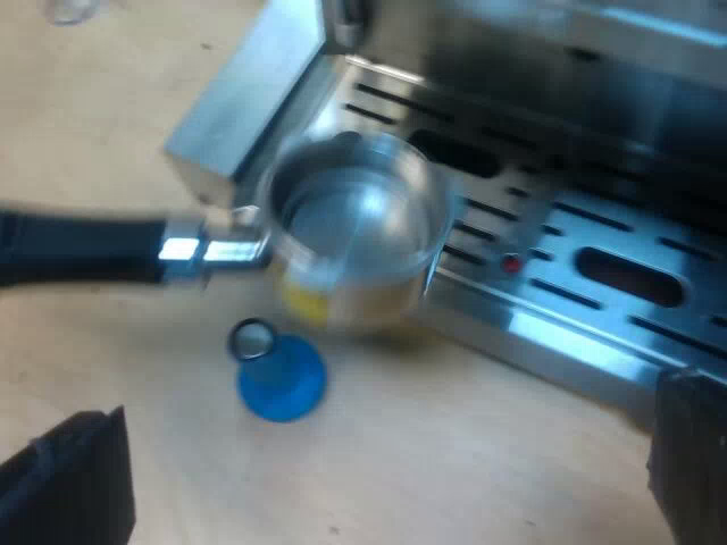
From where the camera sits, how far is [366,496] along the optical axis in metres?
0.369

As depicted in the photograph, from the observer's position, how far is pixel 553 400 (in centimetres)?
37.9

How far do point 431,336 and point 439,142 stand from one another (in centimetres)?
11.1

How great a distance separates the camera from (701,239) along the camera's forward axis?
349mm

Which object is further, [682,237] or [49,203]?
[49,203]

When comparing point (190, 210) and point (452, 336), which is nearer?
point (452, 336)

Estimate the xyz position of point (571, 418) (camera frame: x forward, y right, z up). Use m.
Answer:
(0.374, 0.106, -0.072)

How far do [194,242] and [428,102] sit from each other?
0.221 metres

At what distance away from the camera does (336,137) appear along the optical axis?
0.745 feet

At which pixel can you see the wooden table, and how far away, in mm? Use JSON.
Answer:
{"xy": [454, 455], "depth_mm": 372}

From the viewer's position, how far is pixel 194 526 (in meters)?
0.372

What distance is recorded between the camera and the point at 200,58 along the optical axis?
51.3cm

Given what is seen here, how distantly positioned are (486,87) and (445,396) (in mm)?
175

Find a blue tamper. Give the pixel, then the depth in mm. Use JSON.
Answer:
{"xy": [280, 379], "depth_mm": 361}

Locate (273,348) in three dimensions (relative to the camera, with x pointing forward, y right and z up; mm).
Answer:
(336, -49, -31)

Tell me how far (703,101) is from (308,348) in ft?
0.780

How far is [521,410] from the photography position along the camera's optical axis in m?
0.379

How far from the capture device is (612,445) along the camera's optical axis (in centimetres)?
36.6
